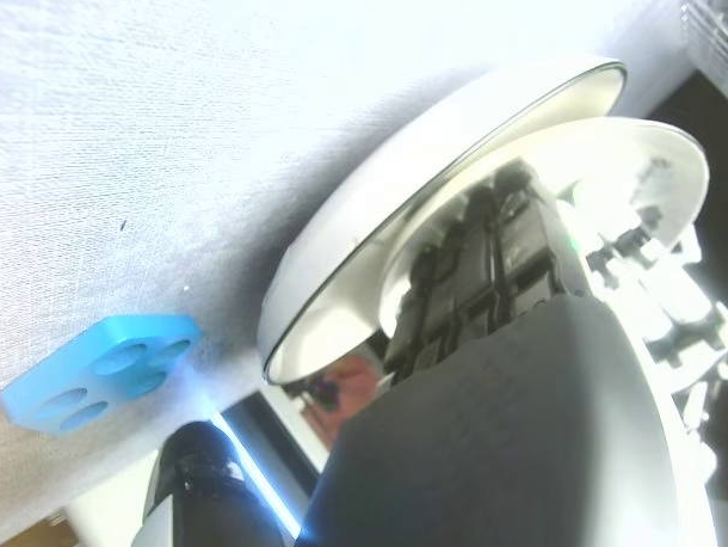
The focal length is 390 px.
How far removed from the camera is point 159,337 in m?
0.11

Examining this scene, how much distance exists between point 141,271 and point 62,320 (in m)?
0.02

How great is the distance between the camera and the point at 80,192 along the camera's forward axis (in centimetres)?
6.9

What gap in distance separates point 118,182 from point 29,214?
0.046ft

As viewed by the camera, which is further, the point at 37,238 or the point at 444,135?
the point at 444,135

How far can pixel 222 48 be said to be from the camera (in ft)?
0.21

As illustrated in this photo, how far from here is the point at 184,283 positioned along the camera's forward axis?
0.367ft

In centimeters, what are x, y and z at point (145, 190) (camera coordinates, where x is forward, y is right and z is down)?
(7.7, -4.1, -1.5)

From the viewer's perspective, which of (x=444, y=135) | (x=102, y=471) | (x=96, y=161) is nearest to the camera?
(x=96, y=161)

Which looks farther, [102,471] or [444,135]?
[102,471]

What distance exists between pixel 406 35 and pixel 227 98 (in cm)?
4.2

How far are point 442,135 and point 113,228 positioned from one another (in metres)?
0.07

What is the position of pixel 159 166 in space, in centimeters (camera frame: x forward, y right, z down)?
(7.5, -3.7, -1.9)

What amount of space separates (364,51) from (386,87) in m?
0.01

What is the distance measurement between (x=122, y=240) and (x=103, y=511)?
47.7cm

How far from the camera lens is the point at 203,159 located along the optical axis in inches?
3.18

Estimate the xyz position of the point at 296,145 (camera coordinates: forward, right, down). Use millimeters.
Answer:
(95, -16, -30)

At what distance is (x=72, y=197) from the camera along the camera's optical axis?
0.07m

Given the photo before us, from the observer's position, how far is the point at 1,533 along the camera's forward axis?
0.18 meters

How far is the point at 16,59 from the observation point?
50 millimetres

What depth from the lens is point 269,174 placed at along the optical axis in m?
0.10

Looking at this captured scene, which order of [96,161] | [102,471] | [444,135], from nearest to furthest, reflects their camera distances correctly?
1. [96,161]
2. [444,135]
3. [102,471]
